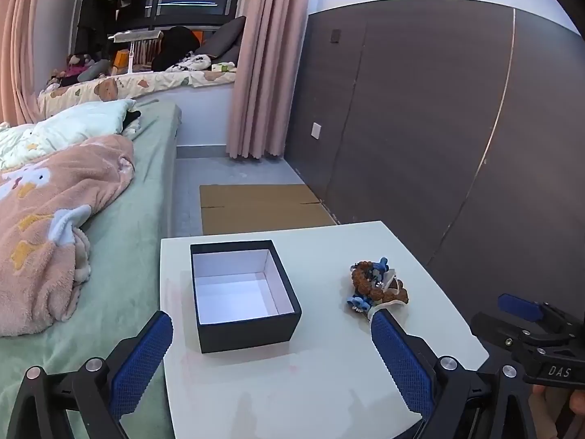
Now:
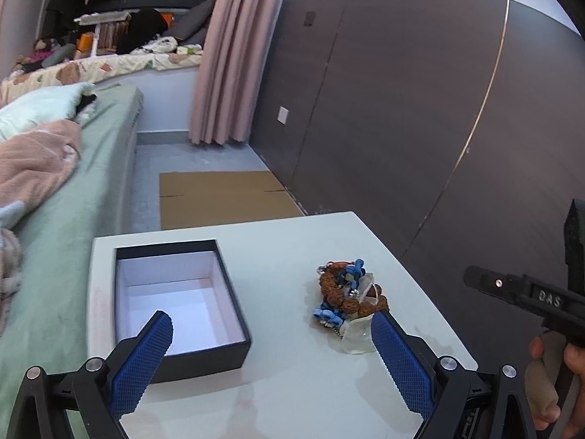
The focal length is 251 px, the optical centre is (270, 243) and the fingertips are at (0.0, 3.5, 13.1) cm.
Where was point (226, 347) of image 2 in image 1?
[280, 317]
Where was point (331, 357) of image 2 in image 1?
[361, 337]
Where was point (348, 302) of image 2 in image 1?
[375, 290]
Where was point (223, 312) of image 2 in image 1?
[275, 299]
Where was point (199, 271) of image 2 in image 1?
[256, 266]
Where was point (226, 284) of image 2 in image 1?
[279, 274]
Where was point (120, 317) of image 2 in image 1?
[196, 300]
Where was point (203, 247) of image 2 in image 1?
[261, 245]
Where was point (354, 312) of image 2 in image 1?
[379, 298]
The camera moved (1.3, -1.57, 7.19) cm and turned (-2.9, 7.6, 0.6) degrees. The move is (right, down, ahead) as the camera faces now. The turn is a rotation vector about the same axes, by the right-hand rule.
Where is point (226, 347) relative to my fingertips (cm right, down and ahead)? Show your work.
Same point in image 1: (280, 317)
Lens distortion: too large to triangulate
Depth ≈ 16.8 cm
Right of the camera ≈ -3.2 cm
Down from the camera ≈ 7.6 cm
Offset = (right, down, depth) − fingertips = (-3.2, 7.6, 16.8) − (0.0, 3.5, 13.1) = (-3.2, 4.1, 3.7) cm
Between the fingers? no
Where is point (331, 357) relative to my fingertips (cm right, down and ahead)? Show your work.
Same point in image 1: (361, 337)
Lens distortion: large, but it has little effect on this depth
With the camera's turn undone = (361, 337) rotated by (2.9, -7.6, -0.6) degrees = (325, 319)
Disparity in y = 319 − 357 = -38 px
Pixels from centre = 319 − 243 = 76 px
Depth = (focal length × move down − pixels from centre × move ahead) / disparity = (251 × (-1.57) − 76 × 7.19) / (-38) = (-394.07 − 546.44) / (-38) = -940.51 / (-38) = 24.8 cm
Right of the camera ≈ 6.7 cm
Down from the camera ≈ 12.6 cm
Offset = (right, down, depth) − fingertips = (6.7, 12.6, 24.8) − (0.0, 3.5, 13.1) = (6.7, 9.1, 11.7) cm
Between the fingers? no
